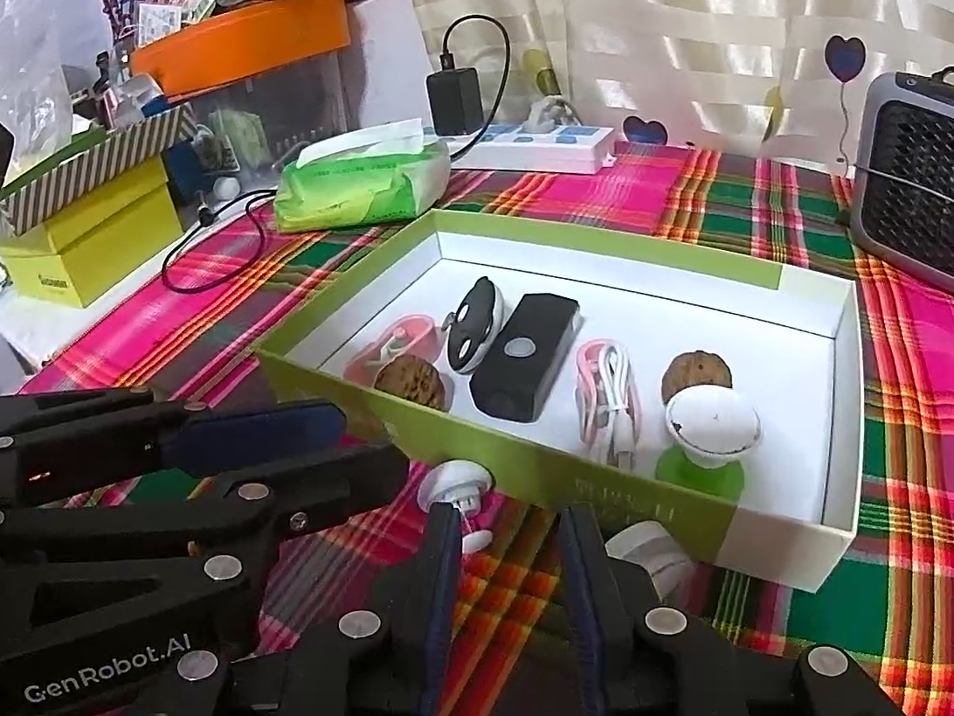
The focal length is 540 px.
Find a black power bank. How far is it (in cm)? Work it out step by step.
Pixel: (522, 367)
Opposite edges: (493, 341), (559, 370)
Size in pixels = sqrt((559 - 493)^2 + (370 - 341)^2) = 72 px
True size ≈ 3.0 cm
Distance = focal length * true size / size in pixels = 540 * 3.0 / 72 = 22.5 cm
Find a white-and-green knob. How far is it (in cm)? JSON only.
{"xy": [710, 424], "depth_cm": 16.5}
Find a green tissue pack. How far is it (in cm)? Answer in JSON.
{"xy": [361, 179], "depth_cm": 39.5}
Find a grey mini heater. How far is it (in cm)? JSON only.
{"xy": [937, 184], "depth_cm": 23.6}
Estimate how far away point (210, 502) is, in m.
0.098
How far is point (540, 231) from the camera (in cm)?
28.6
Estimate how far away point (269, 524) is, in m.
0.103
